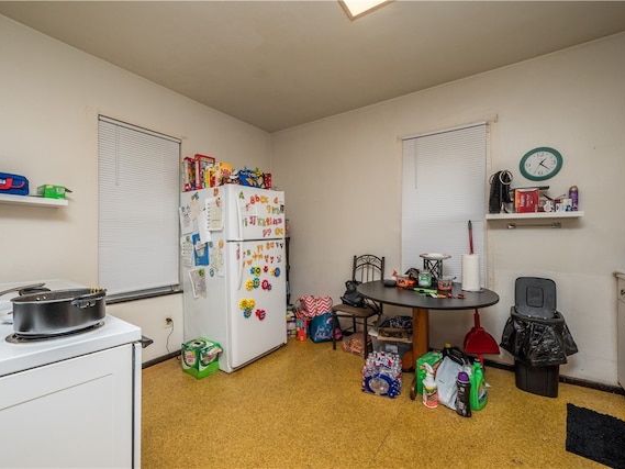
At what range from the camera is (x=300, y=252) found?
160 inches

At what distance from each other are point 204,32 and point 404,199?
93.4 inches

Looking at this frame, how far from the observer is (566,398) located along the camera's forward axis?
2.36 m

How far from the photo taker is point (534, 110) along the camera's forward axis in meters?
2.71

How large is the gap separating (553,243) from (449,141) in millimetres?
1269

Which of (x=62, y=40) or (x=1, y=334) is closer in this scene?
(x=1, y=334)

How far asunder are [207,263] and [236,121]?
195 centimetres

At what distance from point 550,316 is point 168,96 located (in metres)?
3.97

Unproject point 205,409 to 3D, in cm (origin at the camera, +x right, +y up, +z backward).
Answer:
(-76, -124, -211)

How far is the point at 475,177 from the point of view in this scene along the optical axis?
295cm

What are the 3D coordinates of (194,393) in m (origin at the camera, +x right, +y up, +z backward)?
(-0.93, -1.25, -2.31)

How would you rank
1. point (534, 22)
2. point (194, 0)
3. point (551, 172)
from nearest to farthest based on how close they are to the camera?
point (194, 0)
point (534, 22)
point (551, 172)

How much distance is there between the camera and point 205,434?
72.7 inches

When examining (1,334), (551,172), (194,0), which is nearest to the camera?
(1,334)

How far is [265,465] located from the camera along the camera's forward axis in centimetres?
162

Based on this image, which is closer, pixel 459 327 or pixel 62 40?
pixel 62 40

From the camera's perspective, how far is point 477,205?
2.93 metres

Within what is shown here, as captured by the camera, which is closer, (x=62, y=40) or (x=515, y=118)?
(x=62, y=40)

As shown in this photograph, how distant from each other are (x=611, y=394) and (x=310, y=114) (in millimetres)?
3774

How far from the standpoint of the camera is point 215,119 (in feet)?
11.4

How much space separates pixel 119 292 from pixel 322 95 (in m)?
2.79

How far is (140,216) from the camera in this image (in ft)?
9.08

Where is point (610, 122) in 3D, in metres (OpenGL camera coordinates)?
(2.31, 0.87, -2.48)
